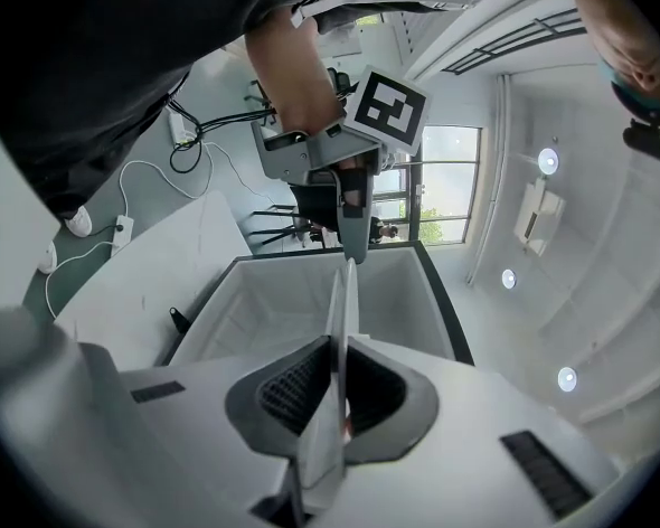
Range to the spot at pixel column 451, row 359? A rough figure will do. About 0.15 meters.
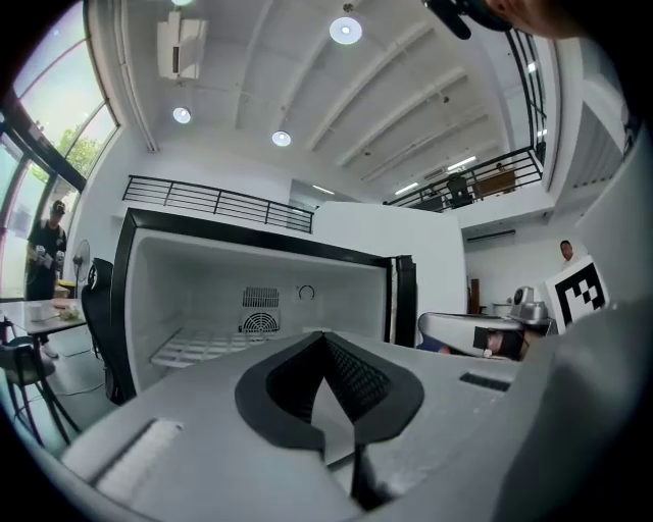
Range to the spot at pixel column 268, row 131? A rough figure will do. About 3.64 meters.
